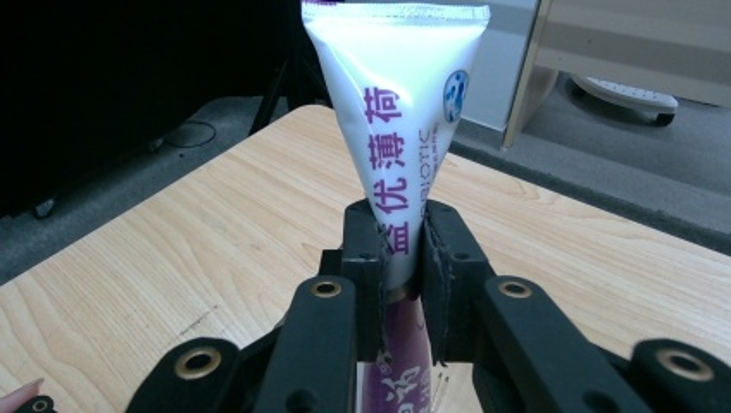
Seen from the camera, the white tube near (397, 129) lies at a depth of 3.1 inches.
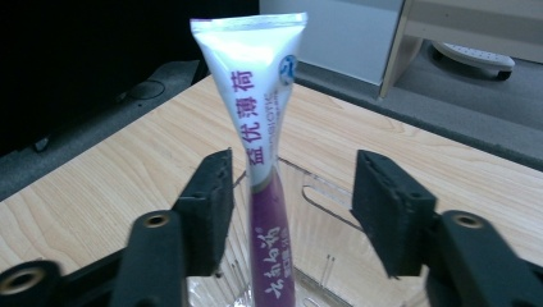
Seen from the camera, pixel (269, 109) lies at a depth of 4.2 inches.
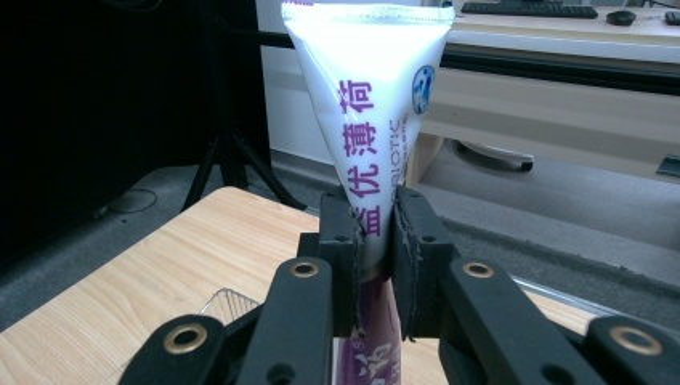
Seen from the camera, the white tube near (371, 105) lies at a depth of 3.2 inches.
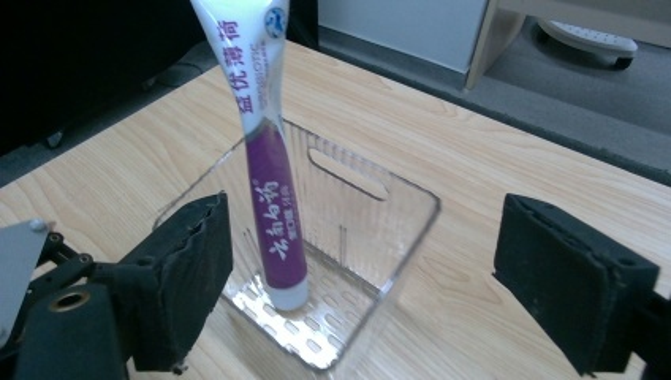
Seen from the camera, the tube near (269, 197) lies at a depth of 7.1 inches.
